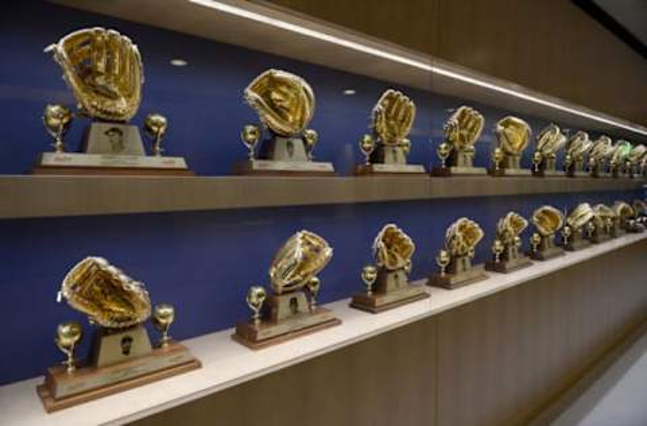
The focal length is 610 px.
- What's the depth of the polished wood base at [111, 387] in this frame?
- 1.56 m
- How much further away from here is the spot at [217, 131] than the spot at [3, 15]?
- 0.42 m
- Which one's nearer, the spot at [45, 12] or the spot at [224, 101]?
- the spot at [45, 12]
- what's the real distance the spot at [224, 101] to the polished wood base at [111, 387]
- 0.98 m
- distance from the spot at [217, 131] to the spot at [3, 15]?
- 0.69 m
